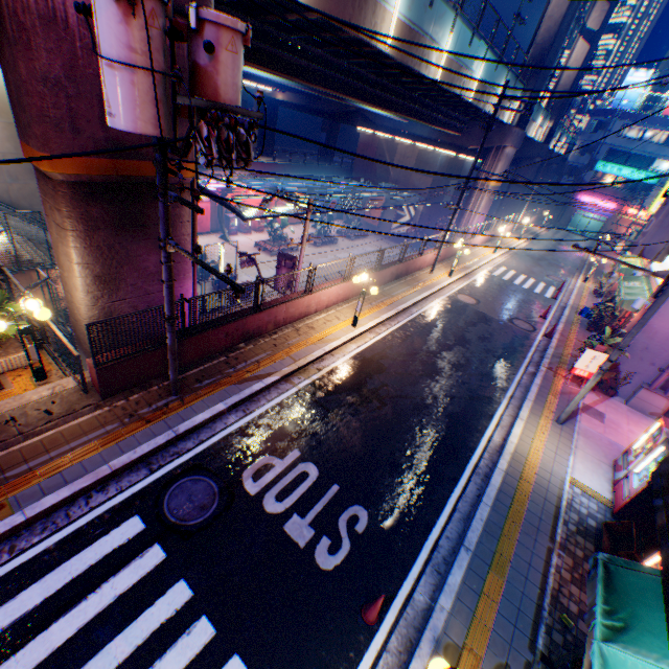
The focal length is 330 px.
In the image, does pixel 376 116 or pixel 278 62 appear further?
pixel 376 116

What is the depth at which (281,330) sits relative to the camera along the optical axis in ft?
40.4

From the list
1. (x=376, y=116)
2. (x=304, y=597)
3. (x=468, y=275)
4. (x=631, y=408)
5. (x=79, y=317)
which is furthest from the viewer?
(x=376, y=116)

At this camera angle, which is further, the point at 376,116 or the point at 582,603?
the point at 376,116

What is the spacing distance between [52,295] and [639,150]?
218 feet

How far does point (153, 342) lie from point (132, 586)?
5333 mm

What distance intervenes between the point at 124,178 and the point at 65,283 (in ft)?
10.9

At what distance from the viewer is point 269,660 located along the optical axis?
17.0ft

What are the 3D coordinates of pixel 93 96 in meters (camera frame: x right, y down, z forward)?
(-4.70, -4.64, 6.53)

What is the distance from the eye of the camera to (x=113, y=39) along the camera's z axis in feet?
13.2

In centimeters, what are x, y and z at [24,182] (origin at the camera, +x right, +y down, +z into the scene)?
(-1769, -868, 1909)

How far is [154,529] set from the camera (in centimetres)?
632

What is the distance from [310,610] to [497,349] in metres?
12.9

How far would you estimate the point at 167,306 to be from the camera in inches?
289

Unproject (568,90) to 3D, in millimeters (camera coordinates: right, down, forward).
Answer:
(24445, -25539, 35000)

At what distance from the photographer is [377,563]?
21.9 feet

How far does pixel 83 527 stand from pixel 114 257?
5932mm

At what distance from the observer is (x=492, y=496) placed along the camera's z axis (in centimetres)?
832

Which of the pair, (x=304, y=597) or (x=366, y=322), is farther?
(x=366, y=322)

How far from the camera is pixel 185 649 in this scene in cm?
508

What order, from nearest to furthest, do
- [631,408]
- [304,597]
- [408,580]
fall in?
[304,597] → [408,580] → [631,408]

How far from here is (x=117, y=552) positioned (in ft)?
19.4

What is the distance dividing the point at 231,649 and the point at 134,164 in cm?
957
